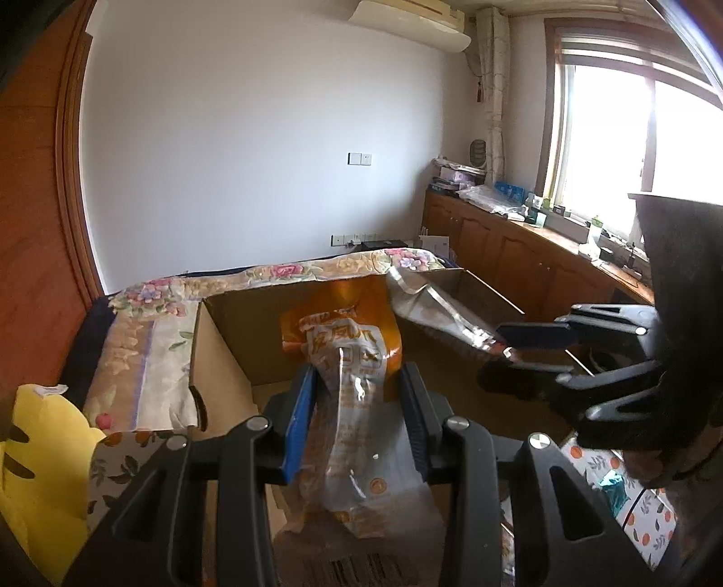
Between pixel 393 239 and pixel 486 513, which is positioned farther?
pixel 393 239

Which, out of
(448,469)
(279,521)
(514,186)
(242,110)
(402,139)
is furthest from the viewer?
(402,139)

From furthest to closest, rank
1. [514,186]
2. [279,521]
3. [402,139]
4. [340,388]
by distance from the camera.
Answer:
[402,139], [514,186], [279,521], [340,388]

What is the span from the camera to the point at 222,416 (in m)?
0.17

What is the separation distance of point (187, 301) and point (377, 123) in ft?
5.36

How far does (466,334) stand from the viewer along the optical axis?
0.491 feet

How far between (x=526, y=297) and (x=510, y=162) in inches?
41.03

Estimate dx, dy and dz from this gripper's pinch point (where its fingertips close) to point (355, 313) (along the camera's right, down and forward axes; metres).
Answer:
(-0.002, -0.027, 0.012)

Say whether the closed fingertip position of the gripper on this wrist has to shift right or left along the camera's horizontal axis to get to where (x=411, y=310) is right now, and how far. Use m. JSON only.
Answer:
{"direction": "right", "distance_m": 0.030}

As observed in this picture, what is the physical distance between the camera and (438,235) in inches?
80.36

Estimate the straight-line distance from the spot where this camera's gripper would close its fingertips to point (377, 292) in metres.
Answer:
0.05

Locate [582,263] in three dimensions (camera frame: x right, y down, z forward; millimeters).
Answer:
(1074, -173, 1008)

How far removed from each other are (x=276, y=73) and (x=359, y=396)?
1878 mm

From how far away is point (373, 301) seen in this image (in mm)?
150

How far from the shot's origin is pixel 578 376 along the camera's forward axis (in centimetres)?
9.9

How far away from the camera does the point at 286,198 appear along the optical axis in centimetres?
171.4

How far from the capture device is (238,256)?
178.3 cm

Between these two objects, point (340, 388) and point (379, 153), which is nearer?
point (340, 388)

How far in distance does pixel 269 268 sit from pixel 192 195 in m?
0.90

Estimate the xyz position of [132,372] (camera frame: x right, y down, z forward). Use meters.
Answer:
(-0.564, 0.184, 0.501)

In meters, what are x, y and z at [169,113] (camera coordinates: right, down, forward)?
(-1.137, -1.113, 1.080)

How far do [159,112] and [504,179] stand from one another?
238.3 centimetres

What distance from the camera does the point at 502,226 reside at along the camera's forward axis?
1470 mm

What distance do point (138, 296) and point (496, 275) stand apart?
6.089ft

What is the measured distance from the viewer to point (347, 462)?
94 millimetres

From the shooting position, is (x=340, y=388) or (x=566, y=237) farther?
(x=566, y=237)

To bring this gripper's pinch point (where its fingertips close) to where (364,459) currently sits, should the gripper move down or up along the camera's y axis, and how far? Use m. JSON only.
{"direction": "down", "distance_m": 0.028}
